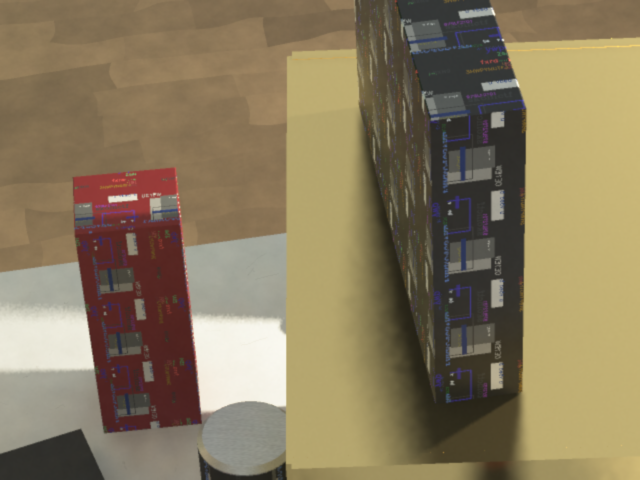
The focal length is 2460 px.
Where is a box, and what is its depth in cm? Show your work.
Position in the image: (137, 299)
Opposite edges: (85, 306), (189, 294)
Span in pixels = √((189 − 85)² + (306 − 294)²) = 105 px
Real span ≈ 7.9 cm
Distance from the camera = focal length × real span ÷ span in pixels = 2460 × 7.9 ÷ 105 = 185.1 cm
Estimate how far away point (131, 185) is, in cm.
183.8
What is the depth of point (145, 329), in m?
1.870
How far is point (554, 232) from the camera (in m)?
1.569
